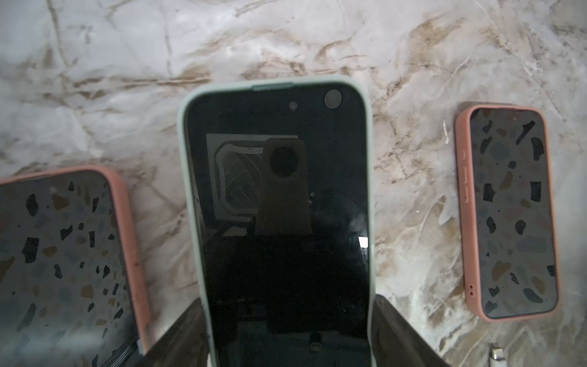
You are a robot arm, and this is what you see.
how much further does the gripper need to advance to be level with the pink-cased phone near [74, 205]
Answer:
roughly 0.029 metres
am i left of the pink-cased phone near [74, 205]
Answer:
no
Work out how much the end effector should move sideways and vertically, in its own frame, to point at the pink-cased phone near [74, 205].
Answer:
left 0.111 metres, up 0.034 metres
